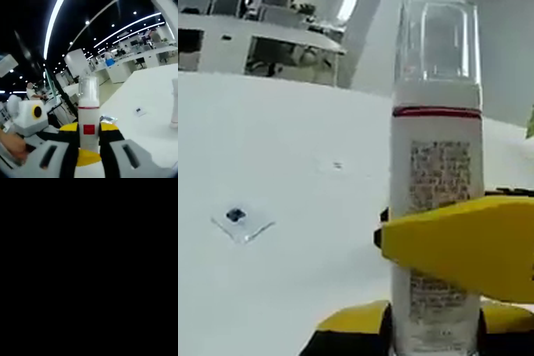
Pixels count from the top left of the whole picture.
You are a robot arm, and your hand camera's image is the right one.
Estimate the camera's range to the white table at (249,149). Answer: 530 mm
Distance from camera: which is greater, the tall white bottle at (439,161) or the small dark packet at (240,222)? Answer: the small dark packet
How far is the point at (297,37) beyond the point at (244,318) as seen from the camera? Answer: 2139 mm
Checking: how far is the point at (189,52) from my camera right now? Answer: 2507 mm
